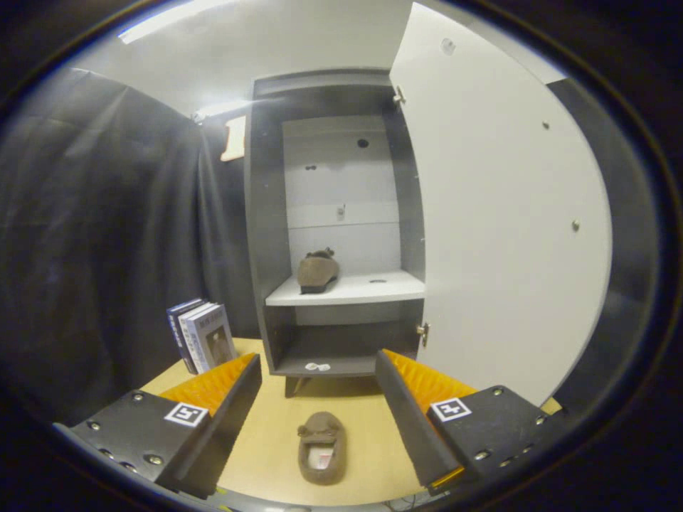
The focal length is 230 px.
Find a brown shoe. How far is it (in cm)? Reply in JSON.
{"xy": [318, 267], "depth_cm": 49.1}
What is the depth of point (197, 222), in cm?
88.2
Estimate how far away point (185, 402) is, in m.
0.072
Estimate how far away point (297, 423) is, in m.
0.455
